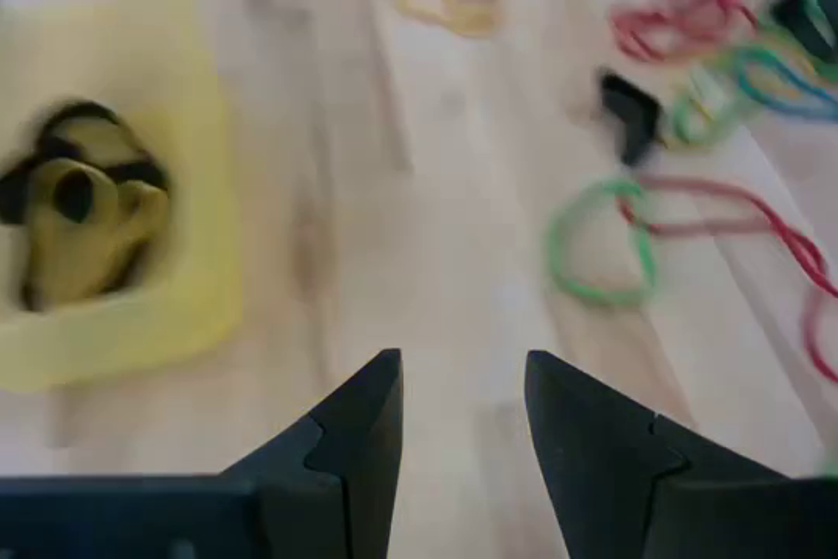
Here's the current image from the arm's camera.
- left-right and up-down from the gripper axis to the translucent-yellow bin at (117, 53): Left by 18.1 cm, up by 8.2 cm.
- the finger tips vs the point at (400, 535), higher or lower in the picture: Higher.
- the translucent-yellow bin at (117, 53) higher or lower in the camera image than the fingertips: Higher.
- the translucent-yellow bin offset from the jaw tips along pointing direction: 20.9 cm.
